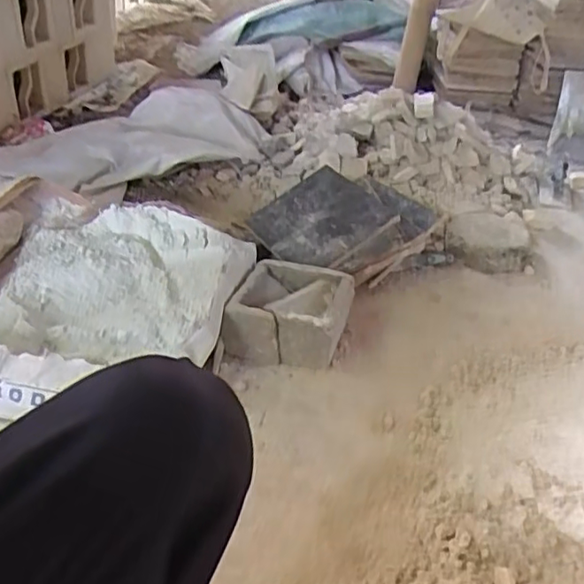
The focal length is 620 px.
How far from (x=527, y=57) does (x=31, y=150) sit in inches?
69.71

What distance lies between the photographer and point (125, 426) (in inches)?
12.64

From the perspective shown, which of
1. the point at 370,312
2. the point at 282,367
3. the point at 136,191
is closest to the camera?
the point at 282,367

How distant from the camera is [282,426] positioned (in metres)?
0.97

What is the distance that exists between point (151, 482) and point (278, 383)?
0.72 meters

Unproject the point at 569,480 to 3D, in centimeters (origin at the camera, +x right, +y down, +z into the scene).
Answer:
(37.3, 25.4, 82.8)

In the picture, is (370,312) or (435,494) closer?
(435,494)

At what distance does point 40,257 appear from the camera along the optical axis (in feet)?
3.75

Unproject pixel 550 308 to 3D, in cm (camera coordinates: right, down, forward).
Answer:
(56.5, 3.6, 134.2)

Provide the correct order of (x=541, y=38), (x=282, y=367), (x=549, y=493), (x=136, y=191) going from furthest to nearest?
(x=541, y=38) → (x=136, y=191) → (x=282, y=367) → (x=549, y=493)

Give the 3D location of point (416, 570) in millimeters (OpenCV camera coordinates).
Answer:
(157, 351, 776)

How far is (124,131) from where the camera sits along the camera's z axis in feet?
5.41

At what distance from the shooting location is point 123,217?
123.2 centimetres

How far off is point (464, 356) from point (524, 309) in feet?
0.94

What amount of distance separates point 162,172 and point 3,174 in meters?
0.37

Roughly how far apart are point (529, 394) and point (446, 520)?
288 millimetres

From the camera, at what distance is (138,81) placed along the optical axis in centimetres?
198.0

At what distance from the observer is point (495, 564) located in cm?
78.3

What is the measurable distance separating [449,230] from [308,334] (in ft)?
1.98

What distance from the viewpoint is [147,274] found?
1.16m

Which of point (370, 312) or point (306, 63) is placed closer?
point (370, 312)

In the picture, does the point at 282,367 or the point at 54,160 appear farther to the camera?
the point at 54,160

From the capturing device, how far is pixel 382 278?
1.31 meters
